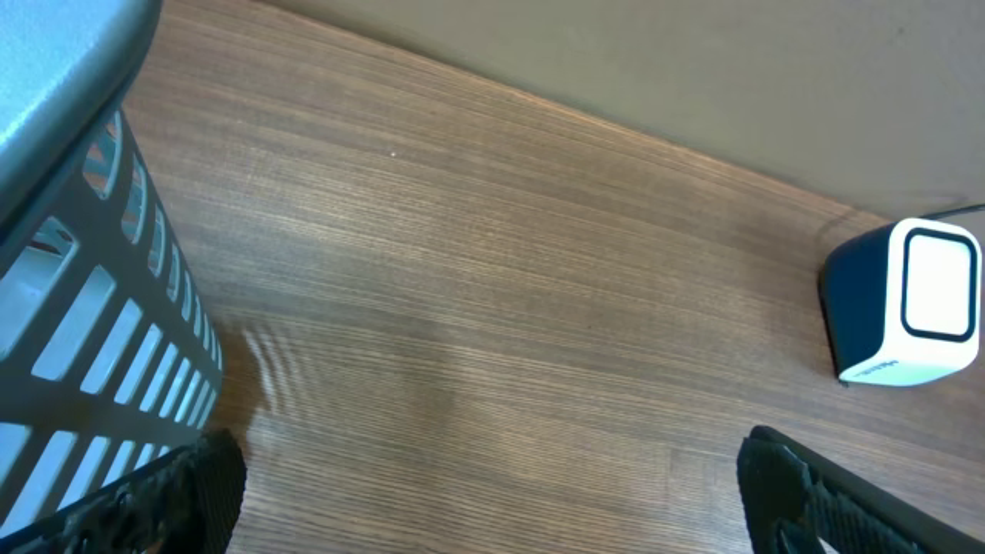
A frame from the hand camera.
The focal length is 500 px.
- the grey slatted basket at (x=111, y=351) offset from fingertips along pointing direction (m): 0.048
